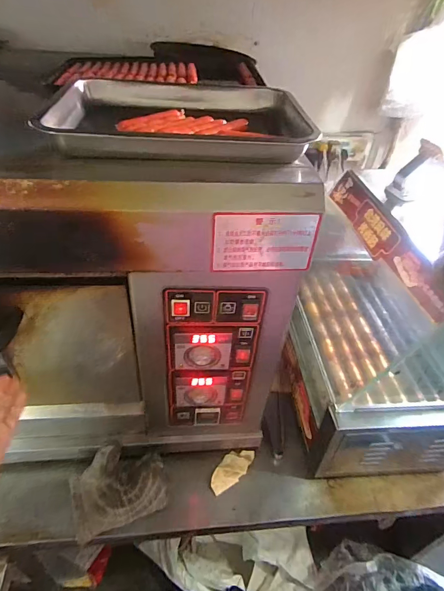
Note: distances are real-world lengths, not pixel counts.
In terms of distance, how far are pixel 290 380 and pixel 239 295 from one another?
18.74 inches

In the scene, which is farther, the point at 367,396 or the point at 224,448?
the point at 224,448

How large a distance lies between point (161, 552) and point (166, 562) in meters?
0.027

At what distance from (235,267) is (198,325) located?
0.130 meters

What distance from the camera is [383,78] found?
118.4cm

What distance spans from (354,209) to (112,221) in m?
0.616

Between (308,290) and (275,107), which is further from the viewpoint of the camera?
(308,290)

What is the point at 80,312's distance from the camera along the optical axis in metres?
0.546

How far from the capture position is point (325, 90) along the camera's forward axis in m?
1.236

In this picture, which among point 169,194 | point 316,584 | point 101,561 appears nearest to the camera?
point 169,194

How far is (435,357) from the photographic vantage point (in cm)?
81.8

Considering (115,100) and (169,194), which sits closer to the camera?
(169,194)

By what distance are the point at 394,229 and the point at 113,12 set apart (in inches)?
41.04

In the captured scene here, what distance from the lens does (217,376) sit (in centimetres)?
64.3

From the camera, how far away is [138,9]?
1.078 m

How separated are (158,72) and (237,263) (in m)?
0.518

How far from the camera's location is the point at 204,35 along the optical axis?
1113 mm

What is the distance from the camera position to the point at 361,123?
1.284 m

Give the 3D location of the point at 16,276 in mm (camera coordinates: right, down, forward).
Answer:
(-261, -24, 464)

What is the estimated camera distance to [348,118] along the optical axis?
1281 millimetres

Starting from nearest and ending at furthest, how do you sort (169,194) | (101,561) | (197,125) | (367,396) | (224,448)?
(169,194), (197,125), (367,396), (224,448), (101,561)

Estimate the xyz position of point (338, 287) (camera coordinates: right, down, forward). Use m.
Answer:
(0.321, -0.023, 1.010)

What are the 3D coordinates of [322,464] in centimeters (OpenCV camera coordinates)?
(19.9, 33.7, 72.8)
